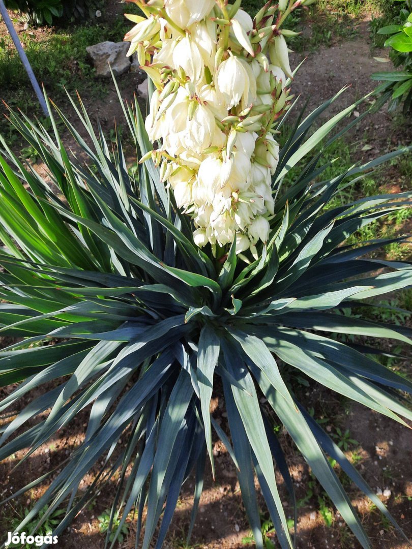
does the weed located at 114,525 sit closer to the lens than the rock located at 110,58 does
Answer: Yep.
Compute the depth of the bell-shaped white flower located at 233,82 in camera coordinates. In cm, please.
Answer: 74.0 centimeters.
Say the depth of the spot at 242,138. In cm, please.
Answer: 79.3 centimeters.
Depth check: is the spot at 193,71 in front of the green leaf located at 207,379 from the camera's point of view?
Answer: Yep.
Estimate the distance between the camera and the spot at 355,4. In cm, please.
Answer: 256.7 centimeters.
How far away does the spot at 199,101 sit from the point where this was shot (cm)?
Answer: 76.0 centimeters.
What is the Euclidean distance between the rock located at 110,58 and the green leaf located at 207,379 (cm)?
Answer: 182.4 centimeters.
